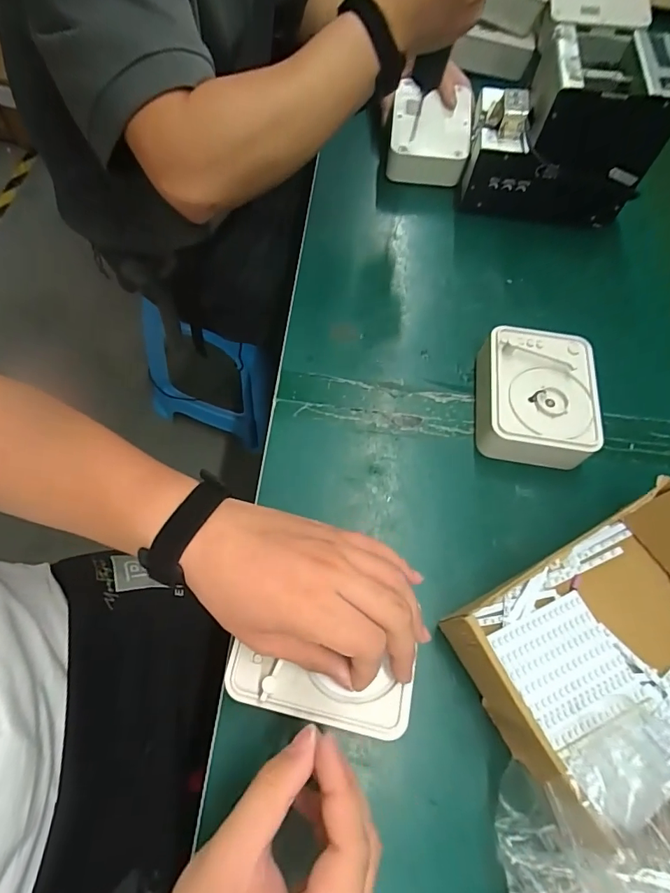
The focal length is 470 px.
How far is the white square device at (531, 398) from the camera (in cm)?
44.6
